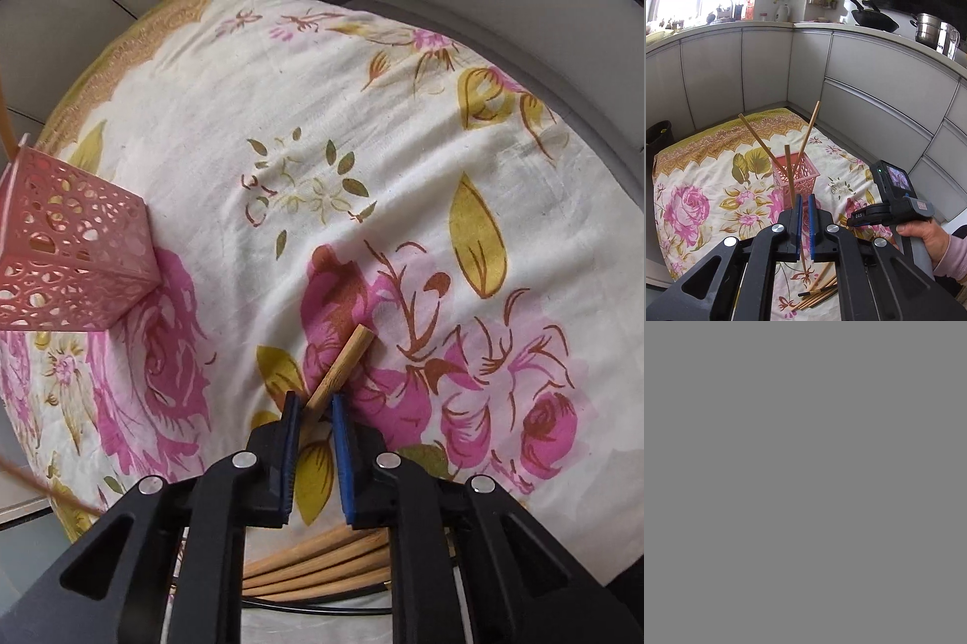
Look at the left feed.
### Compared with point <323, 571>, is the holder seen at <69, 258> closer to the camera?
yes

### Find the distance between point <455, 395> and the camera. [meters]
0.113 m

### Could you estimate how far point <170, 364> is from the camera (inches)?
6.1 in

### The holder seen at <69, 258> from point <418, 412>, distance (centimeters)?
16.4 cm

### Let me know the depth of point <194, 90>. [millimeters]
162 mm

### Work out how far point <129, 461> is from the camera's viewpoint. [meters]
0.166 m

